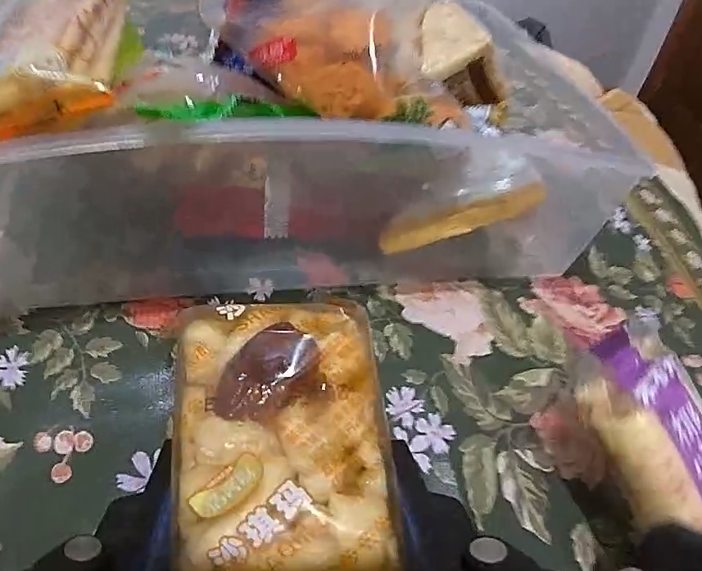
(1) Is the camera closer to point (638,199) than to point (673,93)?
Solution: yes
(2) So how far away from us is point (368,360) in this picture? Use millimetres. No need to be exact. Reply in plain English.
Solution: About 115 millimeters.
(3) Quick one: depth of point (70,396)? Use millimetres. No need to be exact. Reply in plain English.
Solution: Point (70,396) sits about 135 millimeters away.
